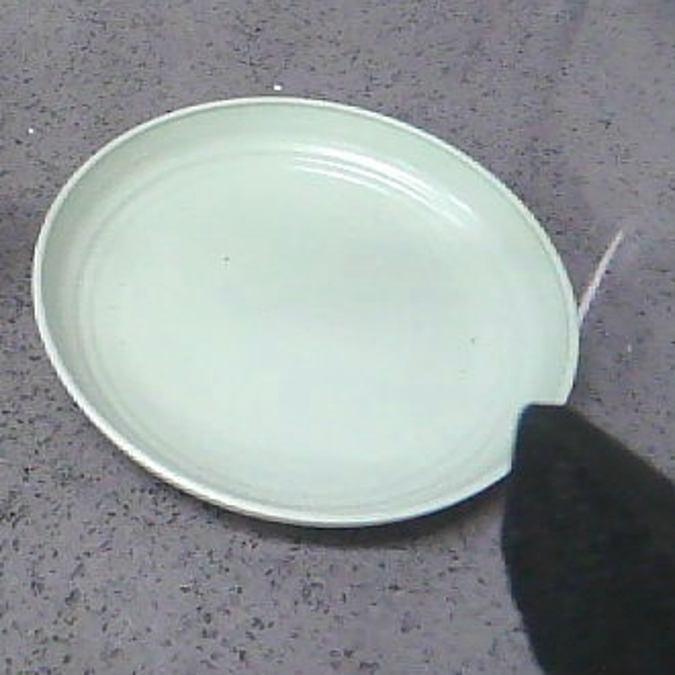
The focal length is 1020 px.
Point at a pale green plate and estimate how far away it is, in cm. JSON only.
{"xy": [301, 305], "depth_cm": 39.5}
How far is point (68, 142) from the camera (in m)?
0.460
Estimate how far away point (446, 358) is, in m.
0.379
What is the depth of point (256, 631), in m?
0.312
